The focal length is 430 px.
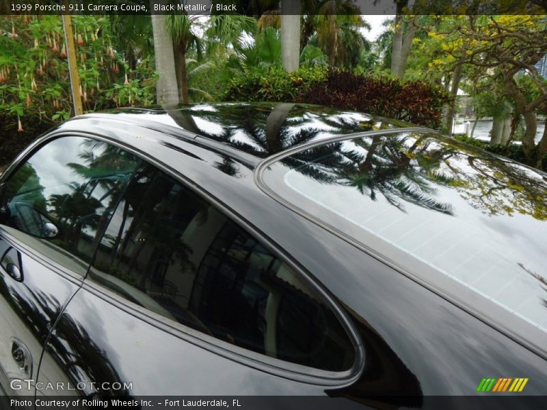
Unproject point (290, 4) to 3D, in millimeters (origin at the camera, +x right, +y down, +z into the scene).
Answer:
(398, -4767, 10102)

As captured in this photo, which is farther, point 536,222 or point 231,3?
point 231,3

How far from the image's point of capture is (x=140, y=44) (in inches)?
451

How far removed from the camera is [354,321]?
0.95 meters

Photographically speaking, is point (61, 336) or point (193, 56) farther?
point (193, 56)

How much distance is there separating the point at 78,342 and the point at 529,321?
4.06ft

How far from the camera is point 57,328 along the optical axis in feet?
4.56

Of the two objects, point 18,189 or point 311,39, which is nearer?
point 18,189

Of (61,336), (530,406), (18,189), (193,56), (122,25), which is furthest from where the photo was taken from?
(193,56)

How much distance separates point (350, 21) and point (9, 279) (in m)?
16.6

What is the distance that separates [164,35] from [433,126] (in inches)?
210

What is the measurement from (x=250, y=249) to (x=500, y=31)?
9.95 meters

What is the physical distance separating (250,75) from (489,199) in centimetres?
619

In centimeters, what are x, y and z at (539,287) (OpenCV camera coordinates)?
(68, 21, 109)

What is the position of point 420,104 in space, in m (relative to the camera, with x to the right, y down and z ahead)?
(2.12, -1.45, 6.16)

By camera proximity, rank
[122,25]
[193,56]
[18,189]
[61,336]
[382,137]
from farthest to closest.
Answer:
[193,56] → [122,25] → [18,189] → [382,137] → [61,336]

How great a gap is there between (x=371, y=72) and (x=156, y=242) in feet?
23.5

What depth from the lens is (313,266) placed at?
3.35ft

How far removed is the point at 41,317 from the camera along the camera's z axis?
1.48 m

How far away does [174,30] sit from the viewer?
899cm

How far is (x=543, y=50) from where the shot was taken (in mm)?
8148

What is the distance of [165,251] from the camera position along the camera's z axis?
133 cm

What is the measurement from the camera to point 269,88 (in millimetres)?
6668
